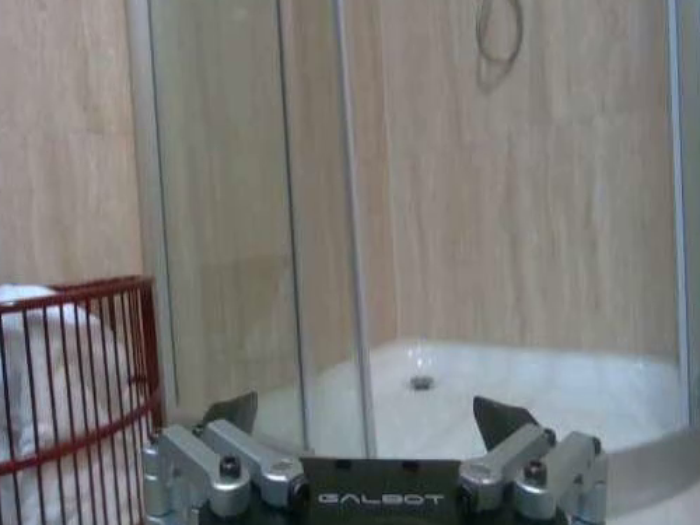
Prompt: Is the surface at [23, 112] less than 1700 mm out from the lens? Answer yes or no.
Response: yes

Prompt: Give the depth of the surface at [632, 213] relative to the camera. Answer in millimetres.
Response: 1114 mm

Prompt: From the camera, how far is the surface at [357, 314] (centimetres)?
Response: 61.7 cm

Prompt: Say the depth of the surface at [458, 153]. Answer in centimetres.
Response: 136.6 cm

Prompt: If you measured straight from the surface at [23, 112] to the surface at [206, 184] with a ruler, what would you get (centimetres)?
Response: 29.4 cm

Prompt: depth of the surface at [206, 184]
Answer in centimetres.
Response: 78.0 cm

